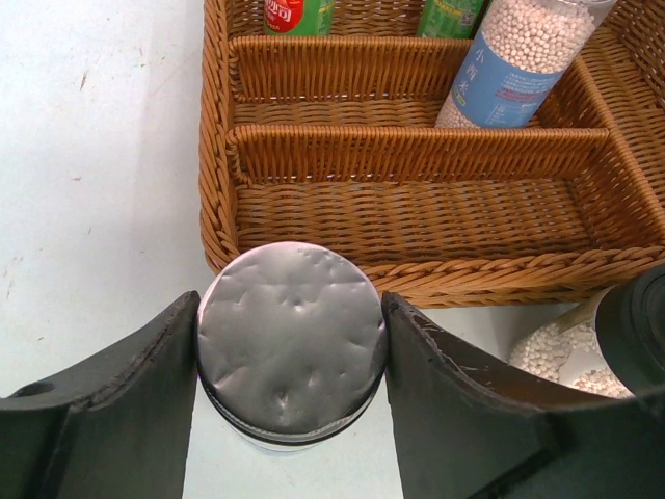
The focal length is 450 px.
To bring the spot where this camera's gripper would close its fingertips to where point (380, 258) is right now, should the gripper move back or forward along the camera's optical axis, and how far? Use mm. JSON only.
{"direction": "forward", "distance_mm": 152}

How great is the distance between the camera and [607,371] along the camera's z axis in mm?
209

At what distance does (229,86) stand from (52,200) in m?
0.148

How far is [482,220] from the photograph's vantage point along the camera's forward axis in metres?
0.329

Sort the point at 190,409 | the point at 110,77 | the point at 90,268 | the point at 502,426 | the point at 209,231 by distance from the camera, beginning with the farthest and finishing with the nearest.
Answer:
the point at 110,77 → the point at 90,268 → the point at 209,231 → the point at 190,409 → the point at 502,426

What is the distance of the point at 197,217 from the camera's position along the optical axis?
30.7cm

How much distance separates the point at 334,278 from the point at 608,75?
41.0 centimetres

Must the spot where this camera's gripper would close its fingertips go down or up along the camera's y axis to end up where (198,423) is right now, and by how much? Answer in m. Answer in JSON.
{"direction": "down", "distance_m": 0.080}

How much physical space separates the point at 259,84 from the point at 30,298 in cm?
21.9

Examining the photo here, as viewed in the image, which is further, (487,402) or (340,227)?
(340,227)

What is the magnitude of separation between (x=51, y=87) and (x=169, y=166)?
130 millimetres

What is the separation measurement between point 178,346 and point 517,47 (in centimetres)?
25.4

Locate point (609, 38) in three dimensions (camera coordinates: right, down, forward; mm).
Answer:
(261, -199, 441)

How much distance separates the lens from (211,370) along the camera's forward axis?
0.119m

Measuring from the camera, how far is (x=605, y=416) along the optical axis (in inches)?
1.81

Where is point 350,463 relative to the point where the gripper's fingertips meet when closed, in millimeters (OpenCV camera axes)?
(23, 101, 100)

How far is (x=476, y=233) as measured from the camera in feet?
1.061

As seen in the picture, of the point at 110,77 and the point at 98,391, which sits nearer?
the point at 98,391

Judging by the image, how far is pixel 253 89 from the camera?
34.1cm

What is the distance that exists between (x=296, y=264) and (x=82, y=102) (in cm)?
30.6

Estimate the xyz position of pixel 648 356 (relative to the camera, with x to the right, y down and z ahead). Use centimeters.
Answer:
(12.7, 4.3, 18.8)

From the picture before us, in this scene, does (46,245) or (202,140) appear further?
(46,245)

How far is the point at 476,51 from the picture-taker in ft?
0.948

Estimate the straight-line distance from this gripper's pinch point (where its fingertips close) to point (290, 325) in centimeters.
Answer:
2.3

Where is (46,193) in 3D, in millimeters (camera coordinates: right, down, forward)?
(-203, -39, 301)

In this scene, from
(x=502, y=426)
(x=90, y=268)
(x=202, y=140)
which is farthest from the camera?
(x=90, y=268)

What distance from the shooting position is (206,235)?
0.759 feet
